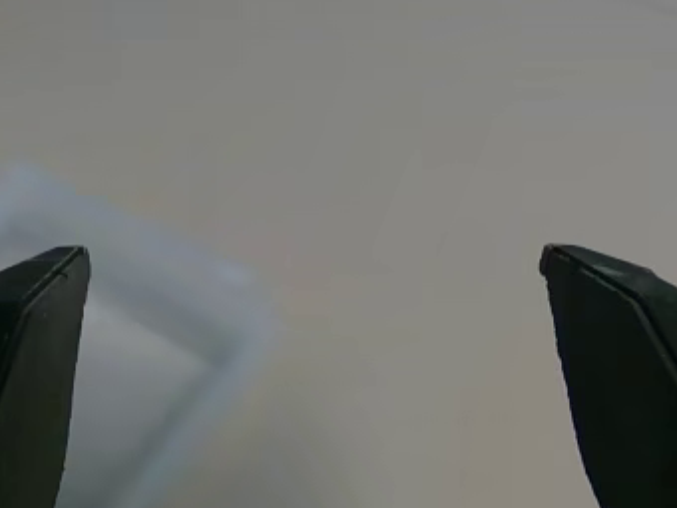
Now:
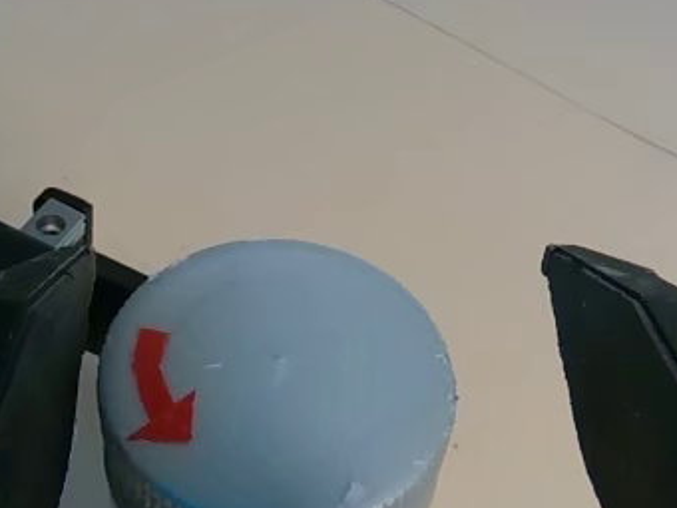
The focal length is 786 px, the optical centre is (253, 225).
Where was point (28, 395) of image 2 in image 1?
on the gripper
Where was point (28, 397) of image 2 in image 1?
on the gripper
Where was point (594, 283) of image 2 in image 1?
on the gripper
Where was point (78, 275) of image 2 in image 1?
on the gripper
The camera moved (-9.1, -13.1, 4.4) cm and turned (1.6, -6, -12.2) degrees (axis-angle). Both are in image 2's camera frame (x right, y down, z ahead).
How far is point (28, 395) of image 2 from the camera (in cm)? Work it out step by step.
Same point in image 1: it moves with the camera, so can't triangulate
Estimated depth ≈ 9.4 cm
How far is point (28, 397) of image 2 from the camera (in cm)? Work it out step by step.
Same point in image 1: it moves with the camera, so can't triangulate
Estimated depth ≈ 9.4 cm
